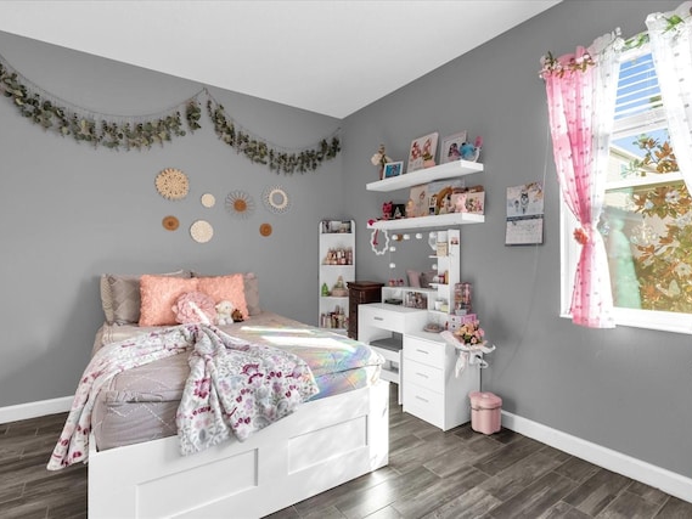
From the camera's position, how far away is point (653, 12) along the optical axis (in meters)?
2.02

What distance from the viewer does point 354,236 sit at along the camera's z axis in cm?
440

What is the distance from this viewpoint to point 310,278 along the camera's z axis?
434cm

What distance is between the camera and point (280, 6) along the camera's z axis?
2.57m

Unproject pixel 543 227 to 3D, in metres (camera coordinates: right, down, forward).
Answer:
(1.31, -0.21, 2.53)

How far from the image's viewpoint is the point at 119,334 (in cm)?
260

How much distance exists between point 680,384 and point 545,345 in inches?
28.2

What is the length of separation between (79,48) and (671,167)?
4.19 meters

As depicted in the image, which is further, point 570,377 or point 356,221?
point 356,221

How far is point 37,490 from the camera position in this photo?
203 centimetres

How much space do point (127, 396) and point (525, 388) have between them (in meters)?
2.39

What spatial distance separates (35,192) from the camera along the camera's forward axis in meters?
3.04

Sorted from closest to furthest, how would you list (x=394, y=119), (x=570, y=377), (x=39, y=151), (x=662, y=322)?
(x=662, y=322) < (x=570, y=377) < (x=39, y=151) < (x=394, y=119)

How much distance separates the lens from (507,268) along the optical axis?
9.04 ft

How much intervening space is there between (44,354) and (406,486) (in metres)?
2.90

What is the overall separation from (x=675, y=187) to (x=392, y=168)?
2.18 meters

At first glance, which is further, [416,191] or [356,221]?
[356,221]

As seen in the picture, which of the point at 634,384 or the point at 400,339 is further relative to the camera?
the point at 400,339

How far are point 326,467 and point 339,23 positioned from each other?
2.85 m

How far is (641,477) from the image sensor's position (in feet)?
6.70

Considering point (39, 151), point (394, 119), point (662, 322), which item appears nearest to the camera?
point (662, 322)

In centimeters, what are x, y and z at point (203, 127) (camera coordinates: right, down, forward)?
(-135, -126, 372)

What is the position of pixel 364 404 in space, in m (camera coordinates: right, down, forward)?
(0.10, 0.80, 2.14)
